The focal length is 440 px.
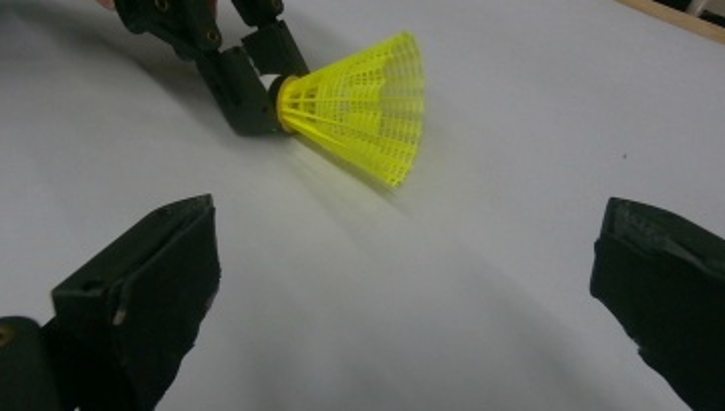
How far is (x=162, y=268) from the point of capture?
68 mm

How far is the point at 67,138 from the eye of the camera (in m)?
0.199

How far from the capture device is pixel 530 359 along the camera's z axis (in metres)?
0.152

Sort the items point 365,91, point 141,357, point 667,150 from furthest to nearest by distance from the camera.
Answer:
point 667,150, point 365,91, point 141,357

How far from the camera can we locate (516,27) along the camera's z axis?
31.6cm

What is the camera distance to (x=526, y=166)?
0.715ft

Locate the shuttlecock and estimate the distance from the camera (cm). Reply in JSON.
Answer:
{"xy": [361, 107], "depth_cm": 18.0}

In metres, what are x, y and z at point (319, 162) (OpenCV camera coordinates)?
(-0.020, -0.020, 0.205)

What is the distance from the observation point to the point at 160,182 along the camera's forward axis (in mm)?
187

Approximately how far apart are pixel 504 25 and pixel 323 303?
25.8 cm

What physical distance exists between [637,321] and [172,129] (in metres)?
0.201

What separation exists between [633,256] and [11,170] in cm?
22.6

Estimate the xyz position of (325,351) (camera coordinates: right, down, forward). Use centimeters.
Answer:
(-1.2, 4.8, 14.6)

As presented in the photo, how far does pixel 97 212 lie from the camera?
0.570 feet

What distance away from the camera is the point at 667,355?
7.6 cm

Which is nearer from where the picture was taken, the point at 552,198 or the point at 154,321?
the point at 154,321

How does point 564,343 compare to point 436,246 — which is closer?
point 564,343

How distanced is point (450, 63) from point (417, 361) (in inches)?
7.65
